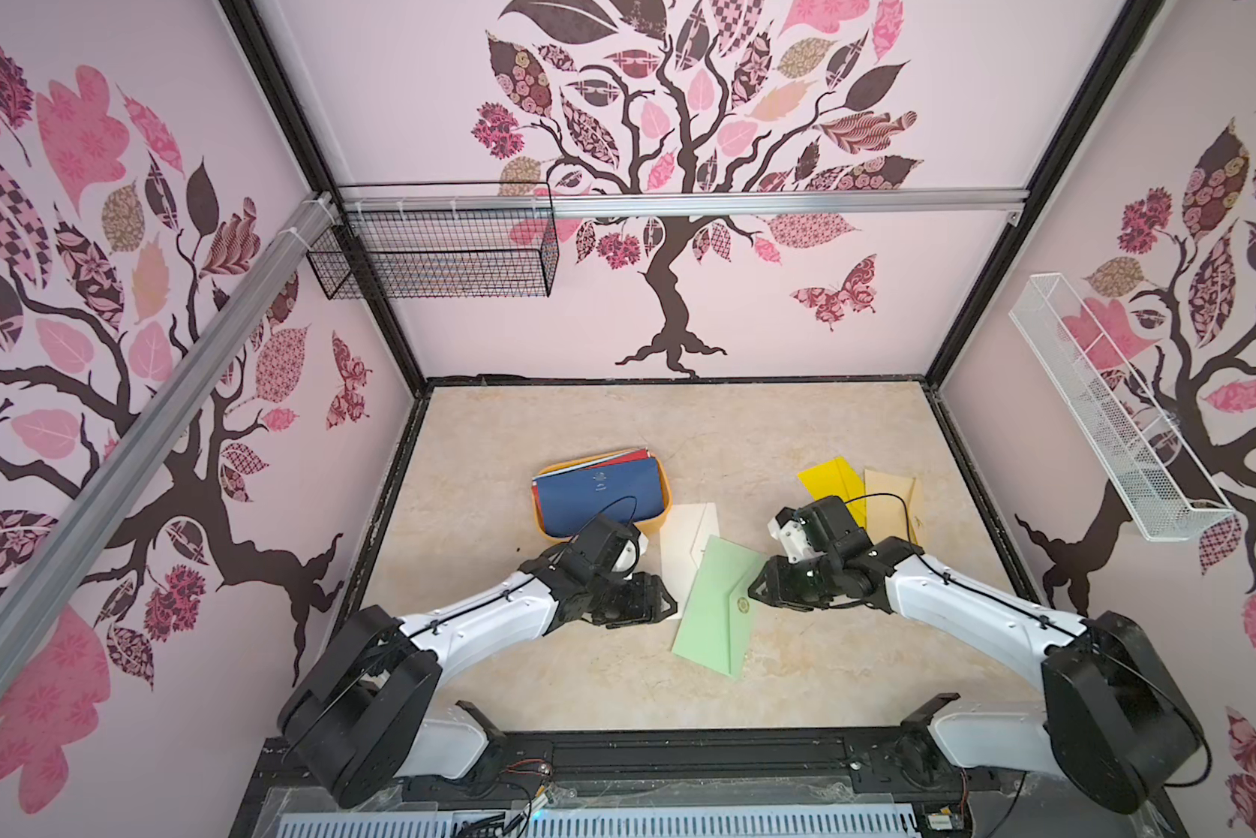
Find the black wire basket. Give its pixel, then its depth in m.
(352, 260), 1.000 m
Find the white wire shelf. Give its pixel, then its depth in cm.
(1103, 405), 82.1 cm
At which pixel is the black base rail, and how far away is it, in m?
(857, 769), 0.744 m
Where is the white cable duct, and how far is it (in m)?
(497, 833), 0.688 m
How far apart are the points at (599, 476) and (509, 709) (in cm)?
39.1
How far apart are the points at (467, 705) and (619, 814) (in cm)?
25.4
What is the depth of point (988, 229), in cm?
101.6
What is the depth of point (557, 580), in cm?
63.8
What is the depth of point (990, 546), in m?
0.976
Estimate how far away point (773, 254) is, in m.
1.058
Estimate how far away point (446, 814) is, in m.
0.727
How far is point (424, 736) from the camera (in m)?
0.518
